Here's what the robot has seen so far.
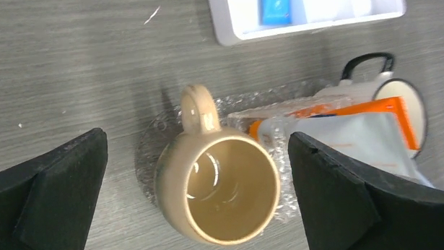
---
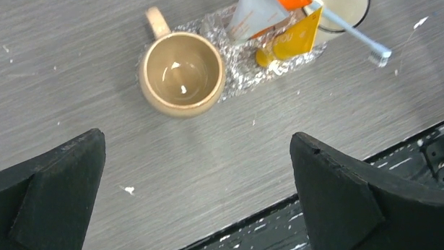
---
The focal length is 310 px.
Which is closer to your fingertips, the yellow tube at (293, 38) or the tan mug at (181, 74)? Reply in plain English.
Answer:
From the fingertips, the nearer of the yellow tube at (293, 38) and the tan mug at (181, 74) is the yellow tube.
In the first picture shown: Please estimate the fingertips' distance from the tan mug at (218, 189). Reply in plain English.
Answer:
From the fingertips, the distance to the tan mug at (218, 189) comes to 169 millimeters.
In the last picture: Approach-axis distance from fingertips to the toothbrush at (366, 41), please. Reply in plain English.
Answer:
The forward offset of the toothbrush at (366, 41) from the gripper's fingertips along the tool axis is 171 millimeters.
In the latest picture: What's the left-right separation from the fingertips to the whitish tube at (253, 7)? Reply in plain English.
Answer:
The left/right displacement of the whitish tube at (253, 7) relative to the tool tip is 52 millimeters right.
